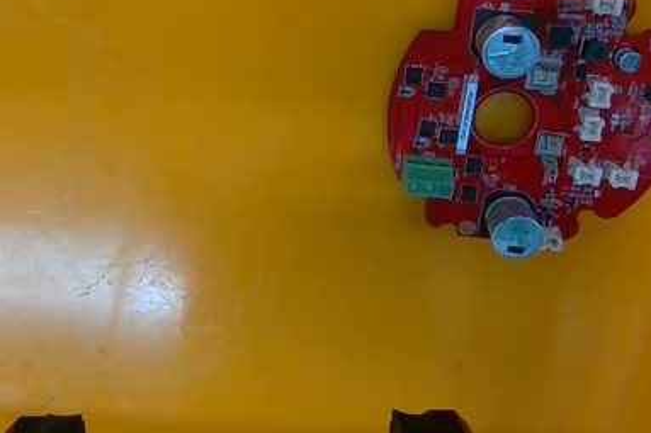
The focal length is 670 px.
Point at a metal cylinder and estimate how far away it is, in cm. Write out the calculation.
Pixel: (512, 228)
Edges: (498, 198), (528, 258)
Span in the image = sqrt((528 - 498)**2 + (258 - 198)**2) = 67 px
Physical span ~ 2.1 cm
Distance = focal length * physical span / span in the image = 670 * 2.1 / 67 = 21.0 cm
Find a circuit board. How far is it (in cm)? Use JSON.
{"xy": [599, 123], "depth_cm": 21.0}
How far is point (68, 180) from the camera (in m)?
0.23
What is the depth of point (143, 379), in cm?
26.8
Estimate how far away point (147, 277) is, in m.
0.25
